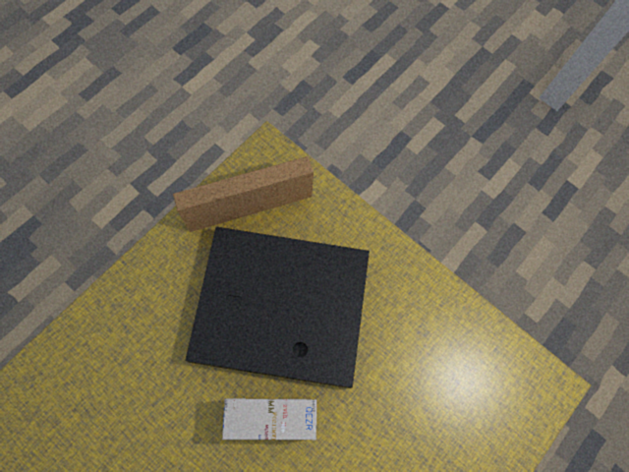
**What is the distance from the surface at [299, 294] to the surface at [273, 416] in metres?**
about 0.139 meters

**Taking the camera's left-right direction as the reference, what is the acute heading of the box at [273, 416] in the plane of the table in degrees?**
about 0°

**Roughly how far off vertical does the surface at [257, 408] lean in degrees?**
about 90°

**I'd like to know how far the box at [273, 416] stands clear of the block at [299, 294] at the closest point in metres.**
about 0.019 meters

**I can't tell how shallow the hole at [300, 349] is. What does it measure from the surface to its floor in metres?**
about 0.016 meters

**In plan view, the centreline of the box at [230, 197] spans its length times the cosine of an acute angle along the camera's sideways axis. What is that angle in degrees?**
about 18°

